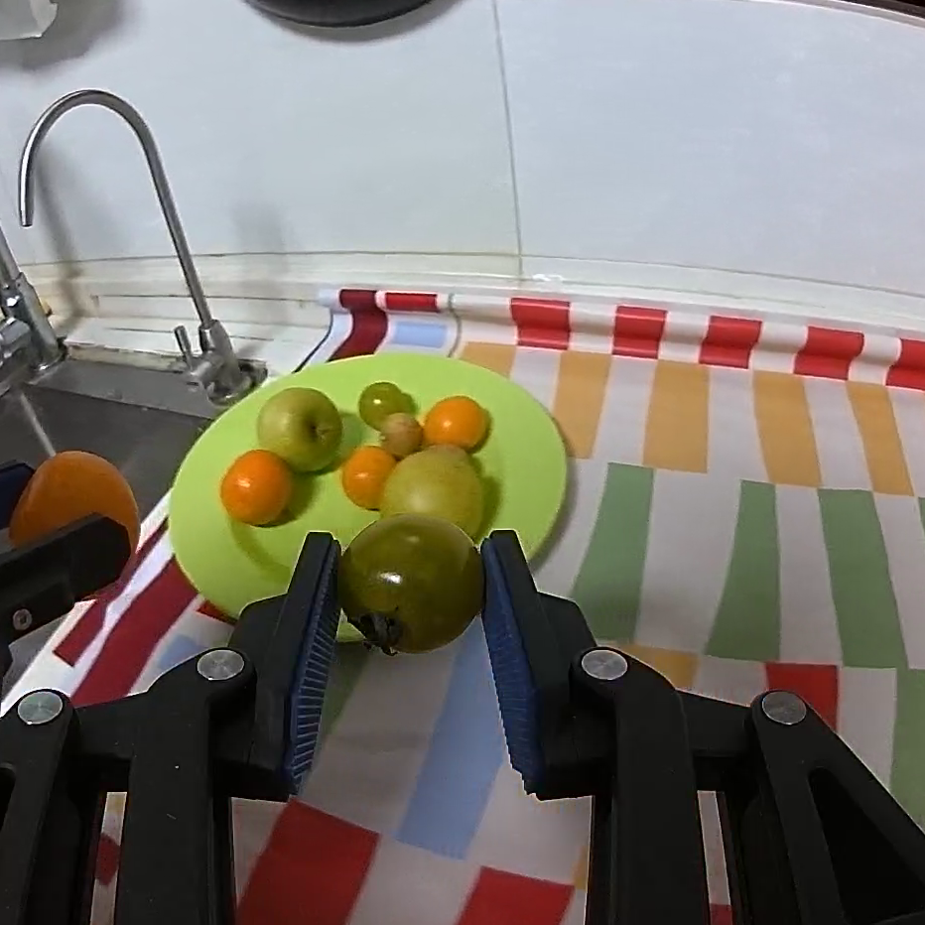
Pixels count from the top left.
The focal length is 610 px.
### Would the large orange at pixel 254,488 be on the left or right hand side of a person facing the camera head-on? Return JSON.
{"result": "right"}

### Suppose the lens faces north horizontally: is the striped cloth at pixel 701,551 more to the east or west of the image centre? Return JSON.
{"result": "east"}

